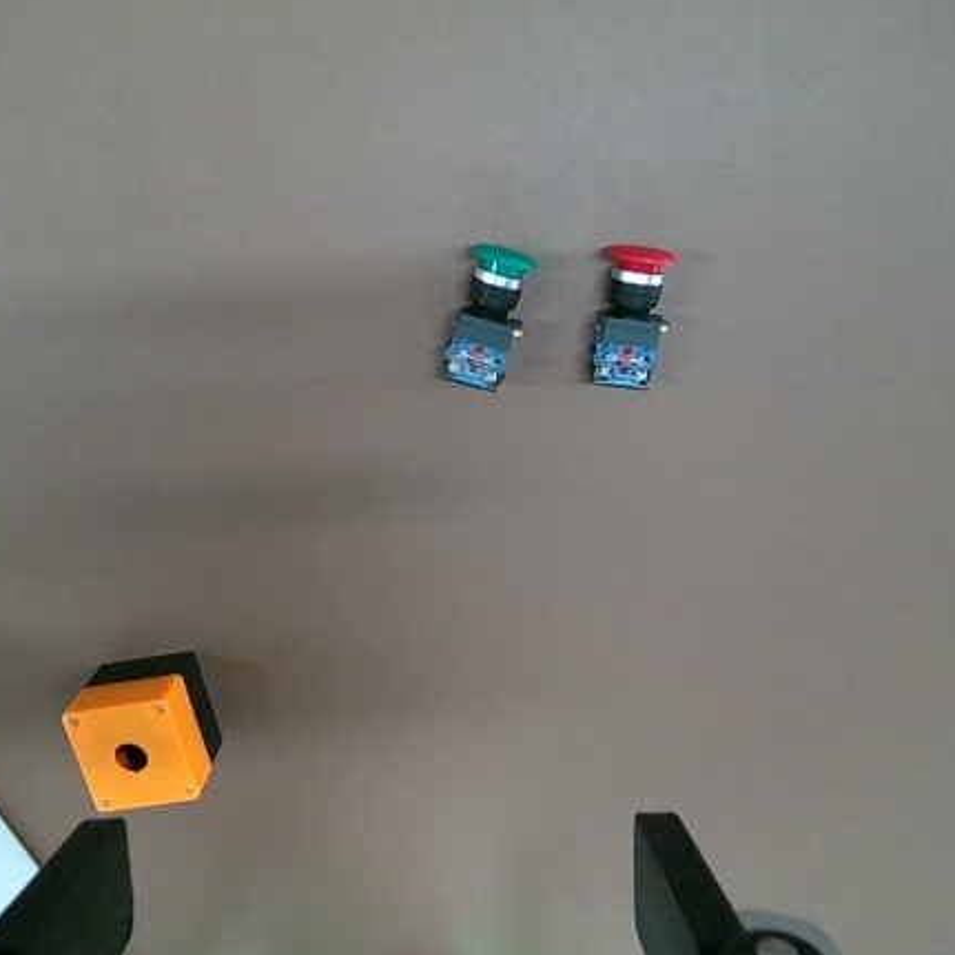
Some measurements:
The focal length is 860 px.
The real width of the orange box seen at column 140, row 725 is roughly 94 mm.
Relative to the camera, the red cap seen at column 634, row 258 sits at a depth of 475 mm.
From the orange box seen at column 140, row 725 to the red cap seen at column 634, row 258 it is 415 mm.
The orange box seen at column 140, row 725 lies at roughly 548 mm from the camera.
